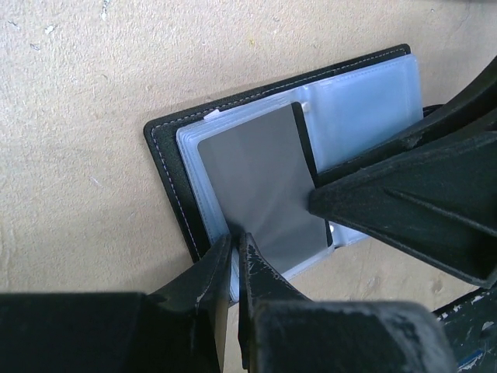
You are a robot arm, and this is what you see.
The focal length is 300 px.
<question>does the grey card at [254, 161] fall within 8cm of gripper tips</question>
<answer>Yes.</answer>
